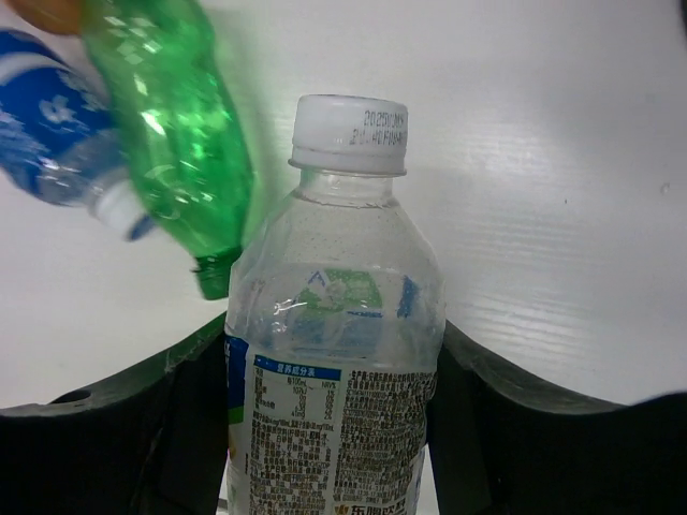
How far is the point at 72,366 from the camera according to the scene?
286 mm

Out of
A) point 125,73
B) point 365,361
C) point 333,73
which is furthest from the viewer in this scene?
point 333,73

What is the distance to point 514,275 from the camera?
22.6cm

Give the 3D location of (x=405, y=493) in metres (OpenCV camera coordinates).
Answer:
(0.015, 0.059, 0.106)

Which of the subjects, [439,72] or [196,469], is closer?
[196,469]

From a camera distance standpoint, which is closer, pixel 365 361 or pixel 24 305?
pixel 365 361

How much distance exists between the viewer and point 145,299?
267 millimetres

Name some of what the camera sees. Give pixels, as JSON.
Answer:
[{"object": "clear plastic bottle", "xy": [338, 354]}]

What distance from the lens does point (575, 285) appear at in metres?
0.22

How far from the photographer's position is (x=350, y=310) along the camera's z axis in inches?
3.76

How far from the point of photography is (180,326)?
266 mm

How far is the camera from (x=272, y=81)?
0.23 m

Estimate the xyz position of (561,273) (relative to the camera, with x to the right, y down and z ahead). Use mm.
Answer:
(114, 7, 222)

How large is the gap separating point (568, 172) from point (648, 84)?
53 millimetres

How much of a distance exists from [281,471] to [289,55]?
0.671 feet

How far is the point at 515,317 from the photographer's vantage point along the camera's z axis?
230 mm

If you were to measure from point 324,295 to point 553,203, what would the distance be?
0.17 m

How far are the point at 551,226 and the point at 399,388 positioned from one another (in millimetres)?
161
